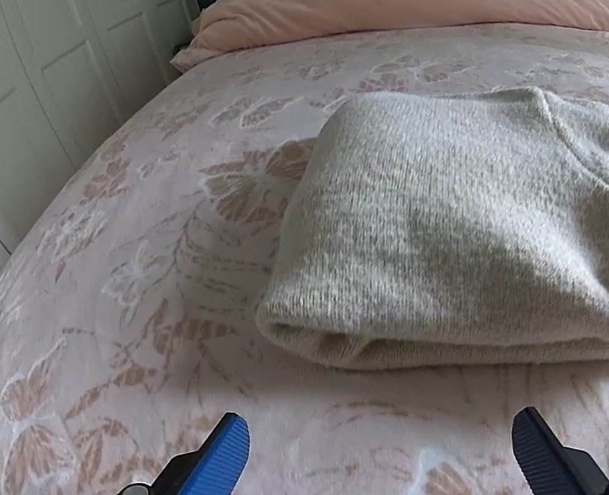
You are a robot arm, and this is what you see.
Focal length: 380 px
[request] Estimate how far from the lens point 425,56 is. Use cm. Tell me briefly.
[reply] Point 425,56 lies at roughly 57.3 cm from the camera.
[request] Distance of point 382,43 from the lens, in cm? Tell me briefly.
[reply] Seen from the camera, point 382,43 lies at a depth of 69.1 cm.
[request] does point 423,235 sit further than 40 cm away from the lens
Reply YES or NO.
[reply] NO
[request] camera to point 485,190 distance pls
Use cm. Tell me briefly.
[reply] Measured from the camera, point 485,190 is 18.0 cm away.
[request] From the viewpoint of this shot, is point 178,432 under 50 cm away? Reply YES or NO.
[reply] YES
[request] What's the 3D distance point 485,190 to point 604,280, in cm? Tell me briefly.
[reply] The real-world distance between point 485,190 and point 604,280 is approximately 7.6 cm.
